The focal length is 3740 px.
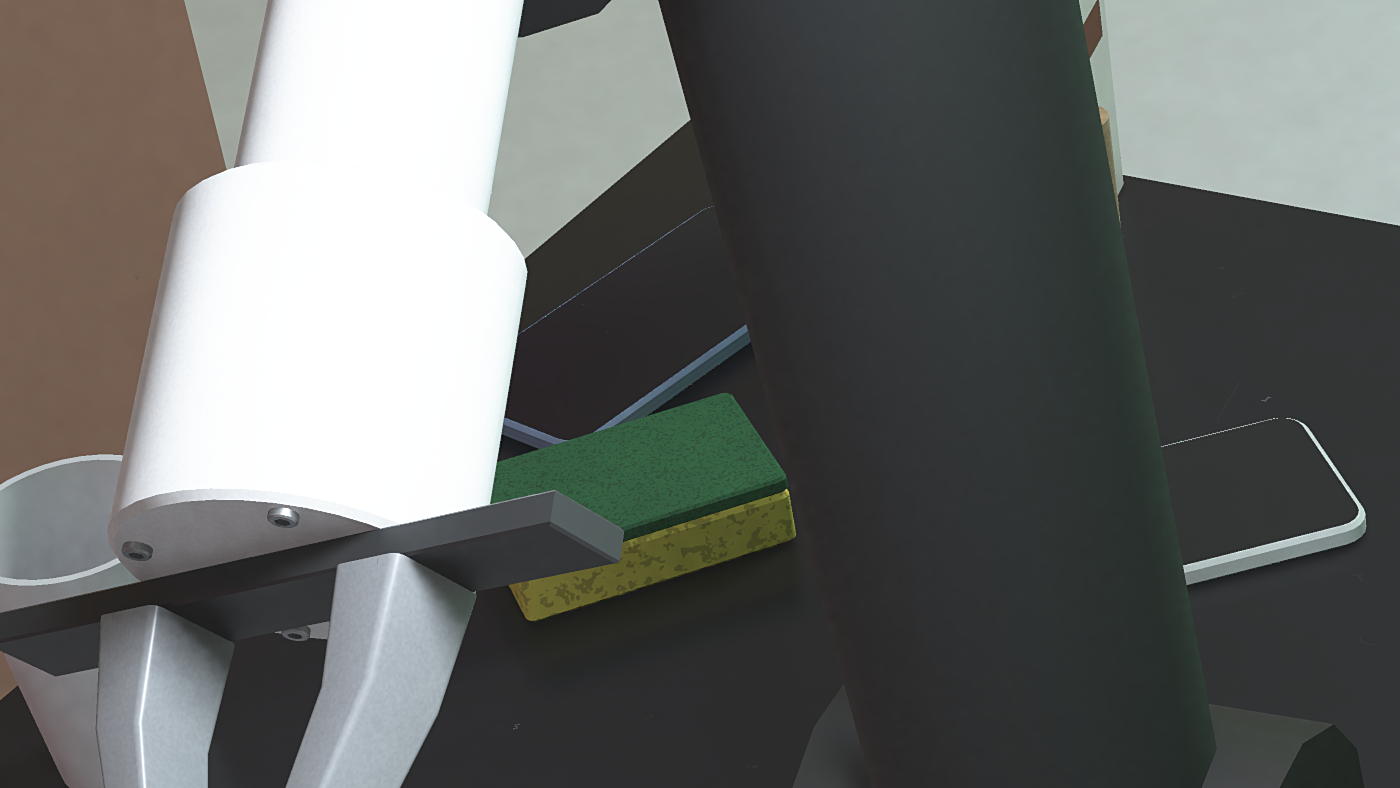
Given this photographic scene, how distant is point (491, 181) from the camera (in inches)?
25.22

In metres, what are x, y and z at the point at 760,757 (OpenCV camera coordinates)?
(0.019, 0.115, 1.190)

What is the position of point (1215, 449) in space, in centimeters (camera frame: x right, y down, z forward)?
(17.6, 1.9, 128.2)

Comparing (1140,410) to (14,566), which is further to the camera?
(14,566)

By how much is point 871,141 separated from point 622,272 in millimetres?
720

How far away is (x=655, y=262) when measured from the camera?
1.448 meters

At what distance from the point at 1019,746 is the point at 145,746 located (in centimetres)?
28.2

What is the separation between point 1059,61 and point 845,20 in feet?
0.176

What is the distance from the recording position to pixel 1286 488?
49.44 inches

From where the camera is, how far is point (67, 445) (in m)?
1.744

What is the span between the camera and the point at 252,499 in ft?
1.918

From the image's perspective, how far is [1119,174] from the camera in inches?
57.17

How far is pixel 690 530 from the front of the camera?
1271 millimetres

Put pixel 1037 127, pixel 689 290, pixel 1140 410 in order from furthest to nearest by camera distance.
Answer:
pixel 689 290 > pixel 1140 410 > pixel 1037 127

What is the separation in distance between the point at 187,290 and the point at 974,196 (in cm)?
19.2

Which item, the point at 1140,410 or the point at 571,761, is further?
the point at 571,761

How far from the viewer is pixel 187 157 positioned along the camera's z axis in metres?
1.774
